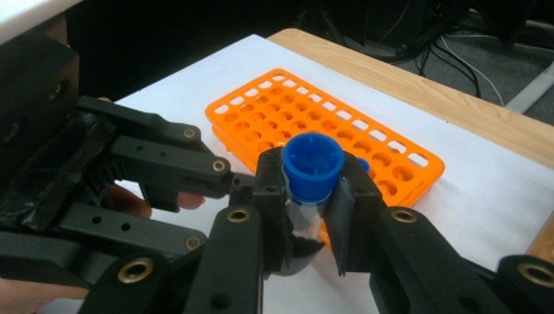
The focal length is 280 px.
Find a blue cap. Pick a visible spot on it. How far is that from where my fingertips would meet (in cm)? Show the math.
Where the fingertips would meet: at (299, 173), depth ≈ 11.2 cm
Blue cap: at (312, 152), depth ≈ 9.1 cm
Forward = object depth - fingertip depth = 9.1 - 11.2 = -2.1 cm
Right of the fingertips ≈ 0.3 cm
Down from the fingertips ≈ -0.8 cm
Total distance = √(forward² + right² + down²) = √((-2.1)² + 0.3² + (-0.8)²) = 2.3 cm
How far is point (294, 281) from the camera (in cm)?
24.4
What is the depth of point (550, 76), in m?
1.274
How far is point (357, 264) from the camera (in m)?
0.081
